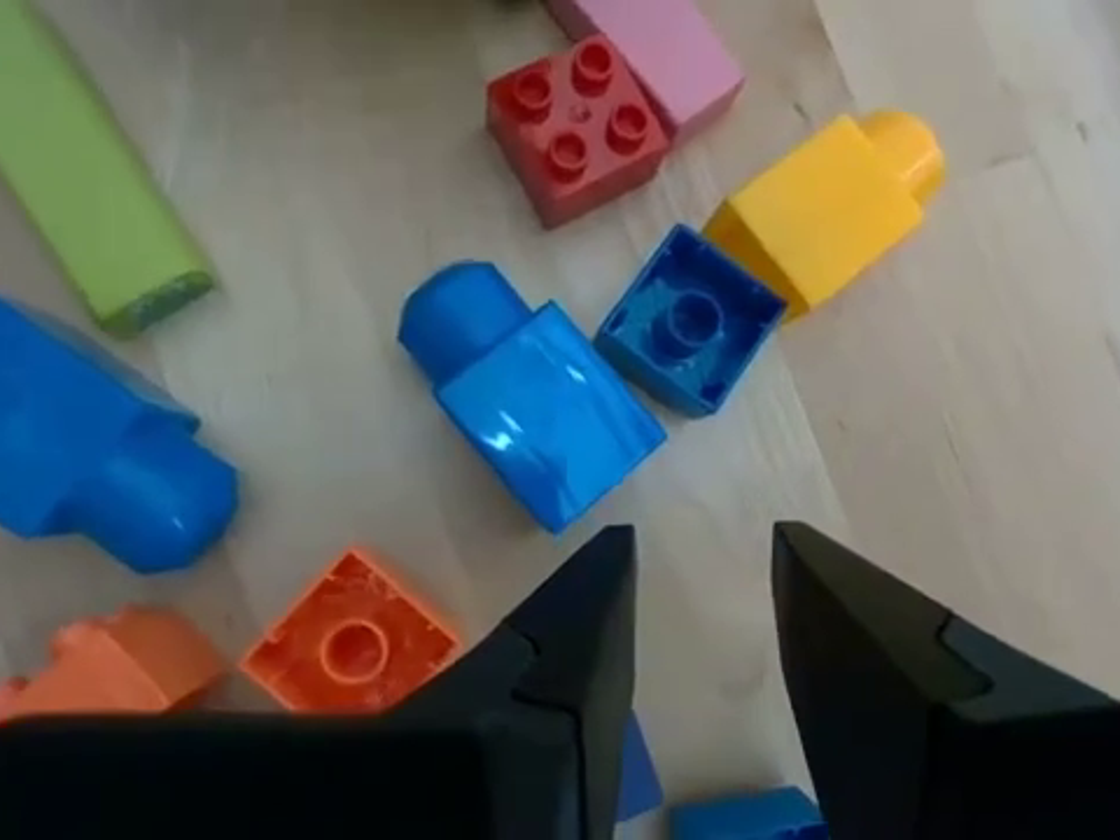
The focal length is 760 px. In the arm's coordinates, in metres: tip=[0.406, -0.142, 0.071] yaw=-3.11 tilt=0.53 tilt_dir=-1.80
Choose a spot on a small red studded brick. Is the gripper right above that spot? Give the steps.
Small red studded brick: pixel (572, 124)
Going straight down, the gripper lands at: (625, 548)
Offset right in the image ≈ -0.016 m
Offset up in the image ≈ 0.095 m
Image right, in the arm's axes = (cos(yaw), sin(yaw)) = (cos(-3.11), sin(-3.11)) = (-1.000, -0.032)
Image up, in the arm's axes = (-sin(yaw), cos(yaw)) = (0.032, -1.000)
Move = offset right · image right + offset up · image up = -0.016 · (-1.000, -0.032) + 0.095 · (0.032, -1.000) = (0.019, -0.094) m
Target = tip + move = (0.406, -0.142) + (0.019, -0.094) = (0.425, -0.236) m
Length of the move = √(0.019² + (-0.094)²) = 0.096 m
Lined up (within 0.02 m)? 0.096 ≥ 0.02, so no
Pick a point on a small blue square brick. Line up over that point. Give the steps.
Small blue square brick: pixel (694, 318)
Going straight down, the gripper lands at: (625, 548)
Offset right in the image ≈ 0.013 m
Offset up in the image ≈ 0.052 m
Image right, in the arm's axes = (cos(yaw), sin(yaw)) = (cos(-3.11), sin(-3.11)) = (-1.000, -0.032)
Image up, in the arm's axes = (-sin(yaw), cos(yaw)) = (0.032, -1.000)
Move = offset right · image right + offset up · image up = 0.013 · (-1.000, -0.032) + 0.052 · (0.032, -1.000) = (-0.011, -0.052) m
Target = tip + move = (0.406, -0.142) + (-0.011, -0.052) = (0.395, -0.194) m
Length of the move = √((-0.011)² + (-0.052)²) = 0.053 m
Already lined up (within 0.02 m)? 0.053 ≥ 0.02, so no
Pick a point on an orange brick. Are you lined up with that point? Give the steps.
Orange brick: pixel (360, 642)
Going straight down, the gripper lands at: (625, 548)
Offset right in the image ≈ -0.057 m
Offset up in the image ≈ -0.019 m
Image right, in the arm's axes = (cos(yaw), sin(yaw)) = (cos(-3.11), sin(-3.11)) = (-1.000, -0.032)
Image up, in the arm's axes = (-sin(yaw), cos(yaw)) = (0.032, -1.000)
Move = offset right · image right + offset up · image up = -0.057 · (-1.000, -0.032) + (-0.019) · (0.032, -1.000) = (0.056, 0.021) m
Target = tip + move = (0.406, -0.142) + (0.056, 0.021) = (0.462, -0.121) m
Length of the move = √(0.056² + 0.021²) = 0.060 m
Lined up (within 0.02 m)? 0.060 ≥ 0.02, so no
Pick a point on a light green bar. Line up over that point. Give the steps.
Light green bar: pixel (33, 108)
Going straight down, the gripper lands at: (625, 548)
Offset right in the image ≈ -0.128 m
Offset up in the image ≈ 0.090 m
Image right, in the arm's axes = (cos(yaw), sin(yaw)) = (cos(-3.11), sin(-3.11)) = (-1.000, -0.032)
Image up, in the arm's axes = (-sin(yaw), cos(yaw)) = (0.032, -1.000)
Move = offset right · image right + offset up · image up = -0.128 · (-1.000, -0.032) + 0.090 · (0.032, -1.000) = (0.131, -0.086) m
Target = tip + move = (0.406, -0.142) + (0.131, -0.086) = (0.537, -0.228) m
Length of the move = √(0.131² + (-0.086)²) = 0.157 m
Already lined up (within 0.02 m)? 0.157 ≥ 0.02, so no
